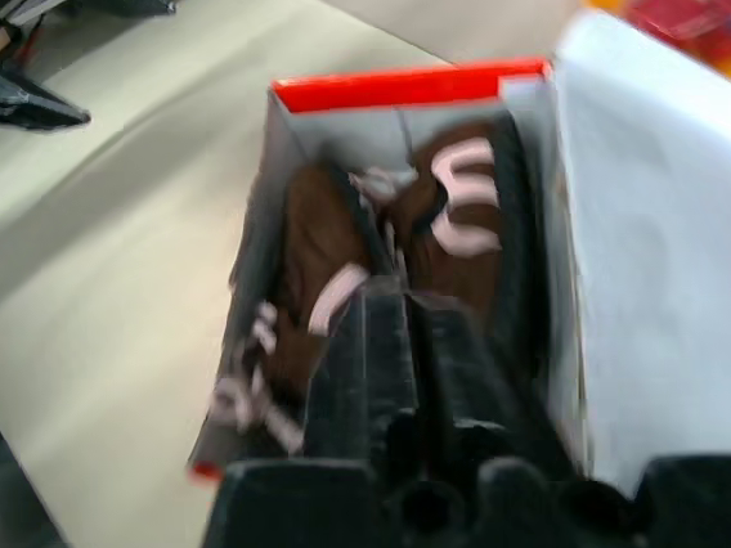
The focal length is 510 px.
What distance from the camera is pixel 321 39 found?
41.8 cm

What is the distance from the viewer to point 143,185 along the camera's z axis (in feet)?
1.261

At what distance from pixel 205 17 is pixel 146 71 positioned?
0.244 feet

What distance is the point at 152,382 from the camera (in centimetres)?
31.2

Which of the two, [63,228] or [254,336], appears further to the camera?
[63,228]

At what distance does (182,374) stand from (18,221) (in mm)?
206

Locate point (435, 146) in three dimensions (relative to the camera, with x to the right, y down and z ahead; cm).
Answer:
(3.6, -6.6, 26.4)

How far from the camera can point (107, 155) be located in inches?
16.04

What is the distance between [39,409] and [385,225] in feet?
0.808

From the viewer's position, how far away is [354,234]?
0.802ft

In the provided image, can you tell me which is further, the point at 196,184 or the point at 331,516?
the point at 196,184

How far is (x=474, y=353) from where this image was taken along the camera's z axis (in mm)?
71

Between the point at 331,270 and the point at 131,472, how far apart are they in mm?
173

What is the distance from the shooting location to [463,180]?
0.799 feet

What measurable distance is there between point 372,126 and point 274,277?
0.099m

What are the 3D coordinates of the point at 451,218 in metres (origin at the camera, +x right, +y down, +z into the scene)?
(0.040, -0.027, 0.241)

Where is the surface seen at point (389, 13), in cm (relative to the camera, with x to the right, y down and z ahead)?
(2.0, -21.3, 41.4)

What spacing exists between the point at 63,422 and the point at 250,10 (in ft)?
1.195

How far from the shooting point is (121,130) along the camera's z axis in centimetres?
41.6

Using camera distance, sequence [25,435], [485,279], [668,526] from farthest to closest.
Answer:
[25,435]
[485,279]
[668,526]

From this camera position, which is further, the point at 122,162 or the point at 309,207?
the point at 122,162

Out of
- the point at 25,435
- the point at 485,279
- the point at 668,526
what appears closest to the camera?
the point at 668,526

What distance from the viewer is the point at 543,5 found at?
0.381m
